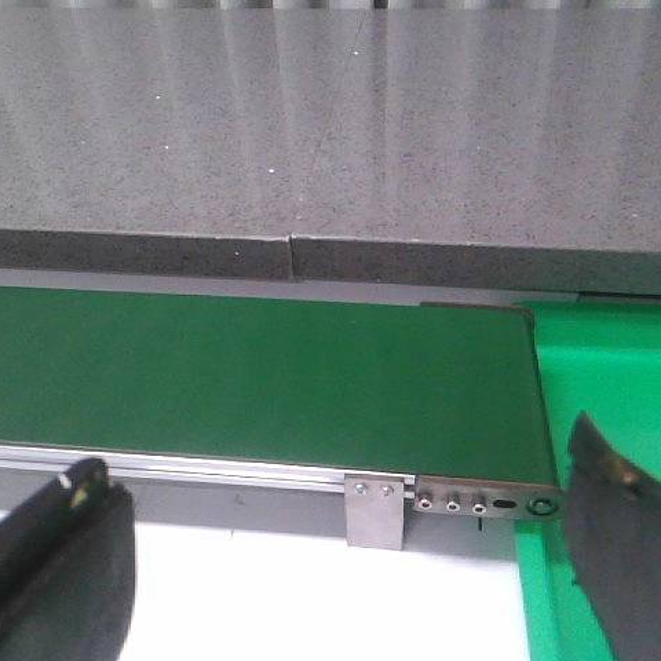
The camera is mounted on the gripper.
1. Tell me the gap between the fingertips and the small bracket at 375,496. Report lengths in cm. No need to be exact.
28 centimeters
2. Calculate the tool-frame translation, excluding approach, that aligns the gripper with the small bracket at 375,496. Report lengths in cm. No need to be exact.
right 2 centimeters, down 16 centimeters
